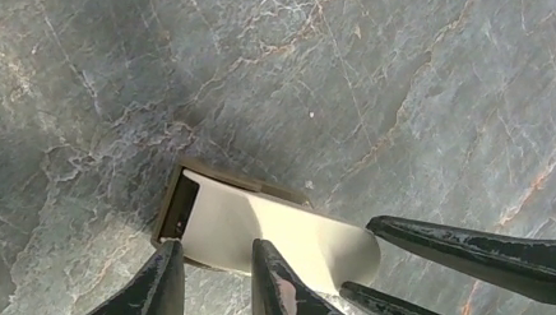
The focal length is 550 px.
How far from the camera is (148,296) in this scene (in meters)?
0.10

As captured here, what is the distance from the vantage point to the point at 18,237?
0.460 feet

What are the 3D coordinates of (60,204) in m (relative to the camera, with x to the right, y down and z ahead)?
(-0.060, 0.013, 0.146)

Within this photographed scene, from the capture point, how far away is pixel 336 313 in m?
0.10

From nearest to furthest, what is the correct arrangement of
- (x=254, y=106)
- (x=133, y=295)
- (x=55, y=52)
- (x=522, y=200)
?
(x=133, y=295) → (x=55, y=52) → (x=254, y=106) → (x=522, y=200)

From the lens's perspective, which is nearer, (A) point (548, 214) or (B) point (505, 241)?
(B) point (505, 241)

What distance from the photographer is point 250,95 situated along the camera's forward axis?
7.05 inches

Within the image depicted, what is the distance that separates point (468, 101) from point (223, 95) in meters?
0.13

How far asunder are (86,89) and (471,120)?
0.597 feet

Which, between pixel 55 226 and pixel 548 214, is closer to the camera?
pixel 55 226

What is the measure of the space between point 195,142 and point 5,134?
0.06 meters

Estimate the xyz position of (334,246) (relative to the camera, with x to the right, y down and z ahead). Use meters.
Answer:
(0.016, 0.026, 0.162)

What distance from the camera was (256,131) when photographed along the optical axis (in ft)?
0.60

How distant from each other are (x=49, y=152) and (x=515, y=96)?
22.6 cm

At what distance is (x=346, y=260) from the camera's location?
0.17 meters

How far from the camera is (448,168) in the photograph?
26.0cm

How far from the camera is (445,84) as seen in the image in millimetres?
243

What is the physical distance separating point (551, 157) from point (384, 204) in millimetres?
138

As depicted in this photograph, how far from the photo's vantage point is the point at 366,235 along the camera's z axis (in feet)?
0.55

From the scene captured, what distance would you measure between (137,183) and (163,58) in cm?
3.7

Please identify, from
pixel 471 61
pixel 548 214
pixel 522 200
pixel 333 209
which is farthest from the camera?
pixel 548 214

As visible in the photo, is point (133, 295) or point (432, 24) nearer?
point (133, 295)

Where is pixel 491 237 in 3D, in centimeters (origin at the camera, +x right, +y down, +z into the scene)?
(5.3, 2.0, 14.4)
